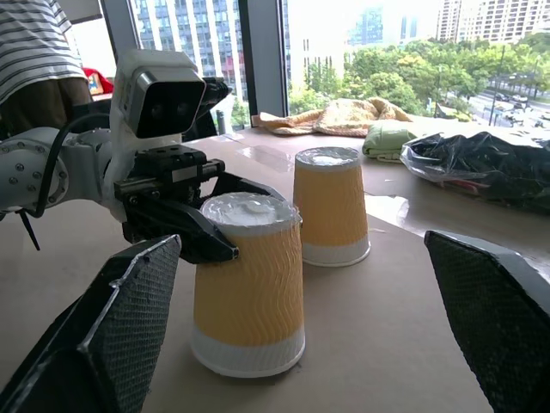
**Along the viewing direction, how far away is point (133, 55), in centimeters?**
19.5 cm

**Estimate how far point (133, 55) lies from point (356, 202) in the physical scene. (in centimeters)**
18.6 cm

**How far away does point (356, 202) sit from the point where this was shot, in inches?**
10.7 in

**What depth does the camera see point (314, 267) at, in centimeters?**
28.6 cm

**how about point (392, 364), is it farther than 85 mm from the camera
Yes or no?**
yes

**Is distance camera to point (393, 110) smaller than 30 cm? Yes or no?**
no

